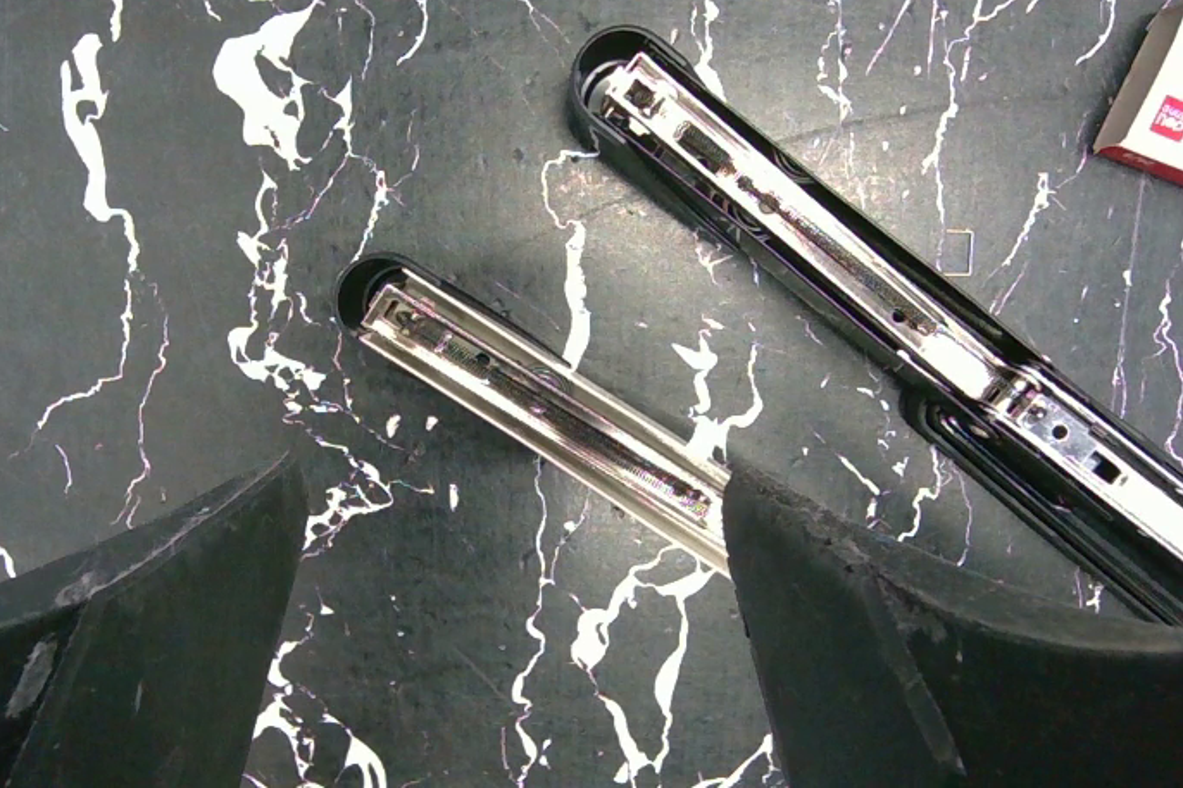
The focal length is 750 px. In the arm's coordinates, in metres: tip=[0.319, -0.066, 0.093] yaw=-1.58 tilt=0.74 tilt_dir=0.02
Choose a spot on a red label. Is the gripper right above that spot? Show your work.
Red label: pixel (1171, 119)
Spot straight below the gripper: (516, 420)
Error right in the image ≈ 0.174 m
Error up in the image ≈ 0.082 m
Image right, in the arm's axes = (cos(yaw), sin(yaw)) = (cos(-1.58), sin(-1.58)) = (-0.009, -1.000)
Image up, in the arm's axes = (-sin(yaw), cos(yaw)) = (1.000, -0.009)
Move = error right × image right + error up × image up = 0.174 × (-0.009, -1.000) + 0.082 × (1.000, -0.009) = (0.080, -0.175) m
Target = tip + move = (0.319, -0.066) + (0.080, -0.175) = (0.399, -0.241) m
Distance to move = √(0.080² + (-0.175)²) = 0.192 m
Lined up (within 0.02 m)? 0.192 ≥ 0.02, so no
